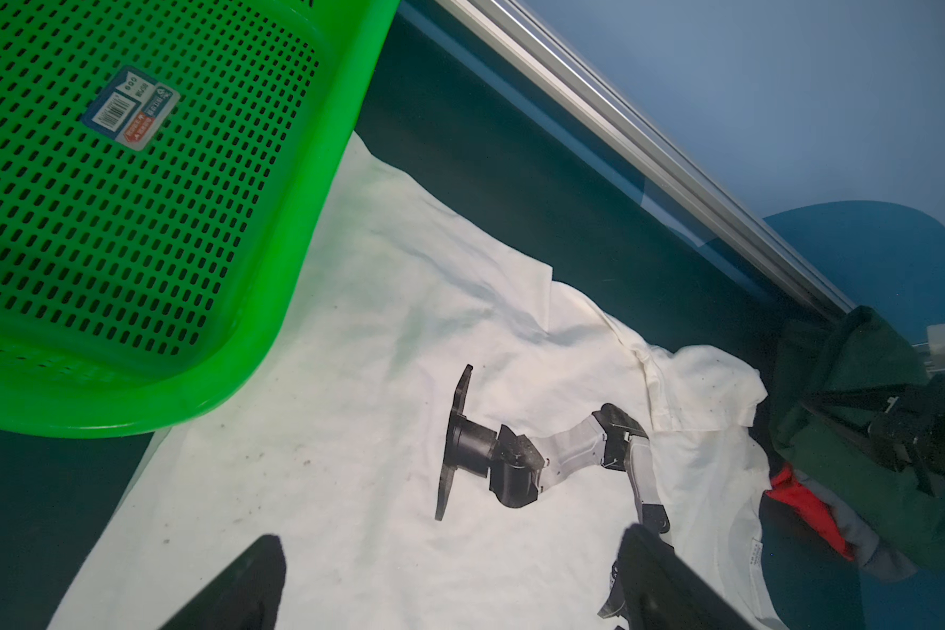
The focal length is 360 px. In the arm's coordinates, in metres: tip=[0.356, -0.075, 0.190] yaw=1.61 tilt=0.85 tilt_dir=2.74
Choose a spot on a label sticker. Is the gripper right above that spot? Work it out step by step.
Label sticker: pixel (129, 110)
Spot straight below the gripper: (328, 474)
Offset right in the image ≈ -0.149 m
Offset up in the image ≈ 0.220 m
Image right, in the arm's axes = (cos(yaw), sin(yaw)) = (cos(1.61), sin(1.61)) = (-0.039, 0.999)
Image up, in the arm's axes = (-sin(yaw), cos(yaw)) = (-0.999, -0.039)
Move = offset right × image right + offset up × image up = -0.149 × (-0.039, 0.999) + 0.220 × (-0.999, -0.039) = (-0.214, -0.157) m
New position = tip + move = (0.356, -0.075) + (-0.214, -0.157) = (0.142, -0.232) m
Length of the move = √((-0.214)² + (-0.157)²) = 0.265 m
Lined up (within 0.02 m)? 0.265 ≥ 0.02, so no
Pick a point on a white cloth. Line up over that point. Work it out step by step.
White cloth: pixel (311, 461)
Spot straight below the gripper: (328, 474)
Offset right in the image ≈ -0.012 m
Offset up in the image ≈ 0.007 m
Image right, in the arm's axes = (cos(yaw), sin(yaw)) = (cos(1.61), sin(1.61)) = (-0.039, 0.999)
Image up, in the arm's axes = (-sin(yaw), cos(yaw)) = (-0.999, -0.039)
Move = offset right × image right + offset up × image up = -0.012 × (-0.039, 0.999) + 0.007 × (-0.999, -0.039) = (-0.007, -0.012) m
New position = tip + move = (0.356, -0.075) + (-0.007, -0.012) = (0.349, -0.087) m
Length of the move = √((-0.007)² + (-0.012)²) = 0.014 m
Already lined up (within 0.02 m)? 0.014 < 0.02, so yes
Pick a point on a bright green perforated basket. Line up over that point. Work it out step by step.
Bright green perforated basket: pixel (122, 261)
Spot straight below the gripper: (328, 474)
Offset right in the image ≈ -0.134 m
Offset up in the image ≈ 0.120 m
Image right, in the arm's axes = (cos(yaw), sin(yaw)) = (cos(1.61), sin(1.61)) = (-0.039, 0.999)
Image up, in the arm's axes = (-sin(yaw), cos(yaw)) = (-0.999, -0.039)
Move = offset right × image right + offset up × image up = -0.134 × (-0.039, 0.999) + 0.120 × (-0.999, -0.039) = (-0.115, -0.139) m
New position = tip + move = (0.356, -0.075) + (-0.115, -0.139) = (0.241, -0.214) m
Length of the move = √((-0.115)² + (-0.139)²) = 0.180 m
Already lined up (within 0.02 m)? 0.180 ≥ 0.02, so no
